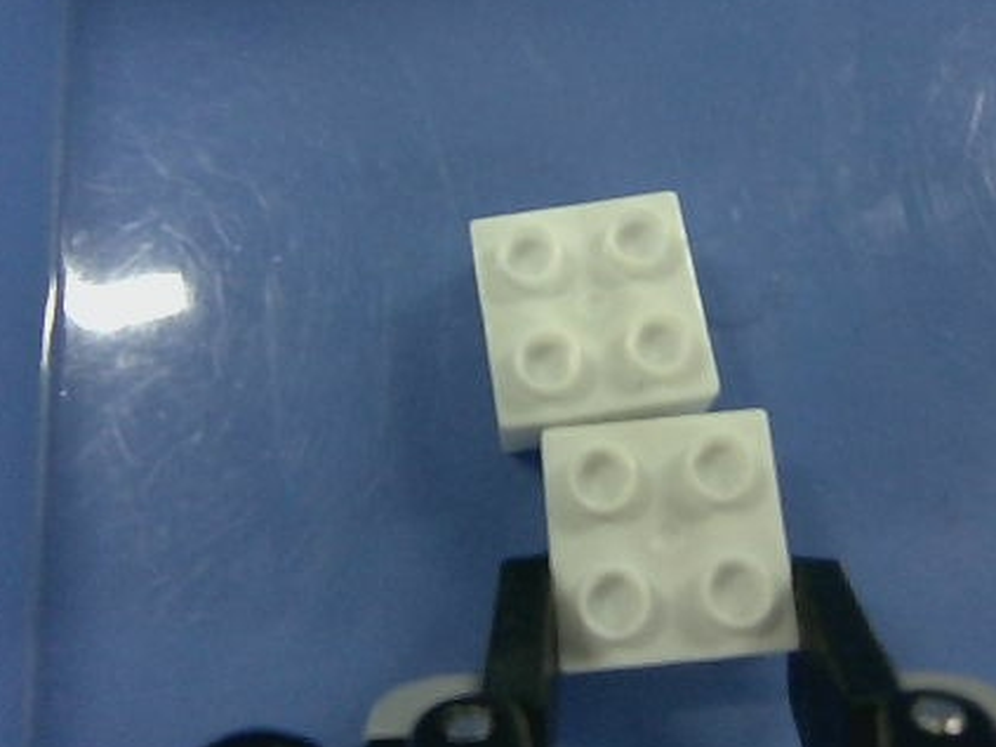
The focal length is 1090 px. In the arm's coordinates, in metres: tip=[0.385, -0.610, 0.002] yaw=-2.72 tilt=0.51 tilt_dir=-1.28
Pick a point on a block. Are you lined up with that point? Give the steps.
Block: at (667, 526)
Spot straight below the gripper: (674, 635)
Offset right in the picture ≈ -0.003 m
Offset up in the picture ≈ 0.012 m
Picture right, in the arm's axes = (cos(yaw), sin(yaw)) = (cos(-2.72), sin(-2.72)) = (-0.912, -0.409)
Picture up, in the arm's axes = (-sin(yaw), cos(yaw)) = (0.409, -0.912)
Move = offset right × picture right + offset up × picture up = -0.003 × (-0.912, -0.409) + 0.012 × (0.409, -0.912) = (0.008, -0.010) m
New position = tip + move = (0.385, -0.610) + (0.008, -0.010) = (0.393, -0.620) m
Length of the move = √(0.008² + (-0.010)²) = 0.013 m
Lined up (within 0.02 m)? 0.013 < 0.02, so yes
